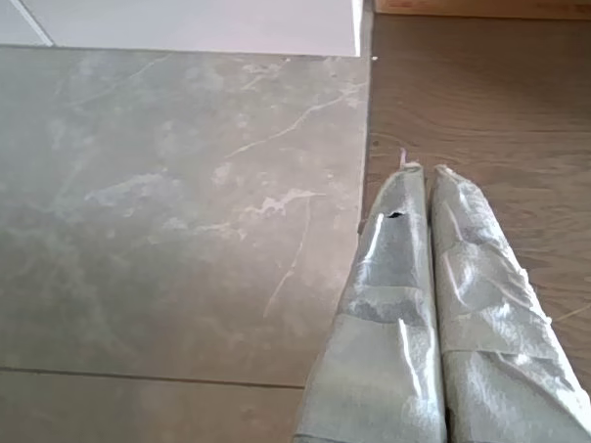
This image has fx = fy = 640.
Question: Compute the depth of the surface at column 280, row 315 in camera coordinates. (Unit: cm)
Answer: 72.3 centimetres.

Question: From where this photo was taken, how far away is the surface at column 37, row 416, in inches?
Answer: 28.4 inches.

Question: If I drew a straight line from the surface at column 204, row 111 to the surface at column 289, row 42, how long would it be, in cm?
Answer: 18.0 centimetres.

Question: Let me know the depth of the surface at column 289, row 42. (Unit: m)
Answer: 0.700 metres.

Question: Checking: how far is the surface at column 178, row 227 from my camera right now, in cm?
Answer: 77.7 centimetres.

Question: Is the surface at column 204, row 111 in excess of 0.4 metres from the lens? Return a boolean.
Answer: True

